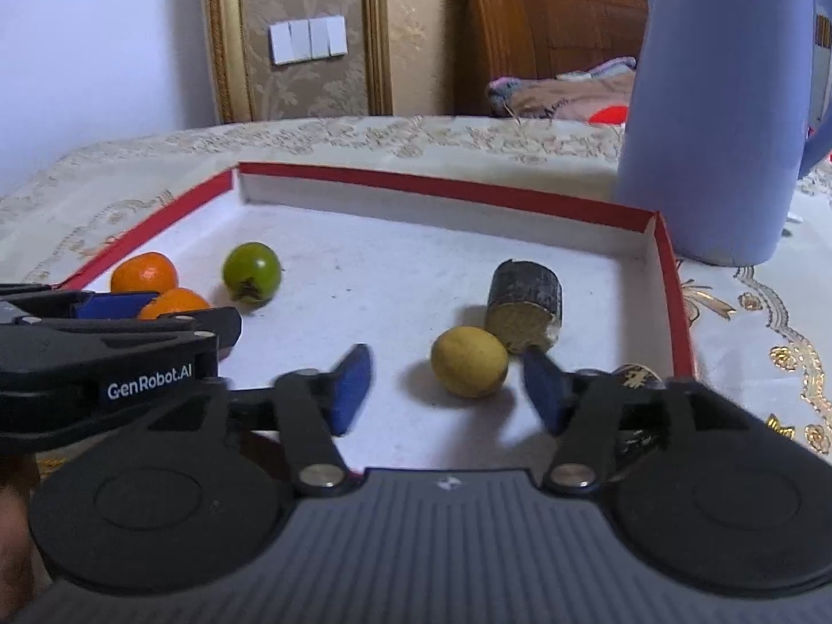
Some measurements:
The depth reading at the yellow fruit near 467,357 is 162 mm.
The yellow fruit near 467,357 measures 31 mm across.
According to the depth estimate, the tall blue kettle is 232 mm from the camera.
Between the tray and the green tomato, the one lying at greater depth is the tray.
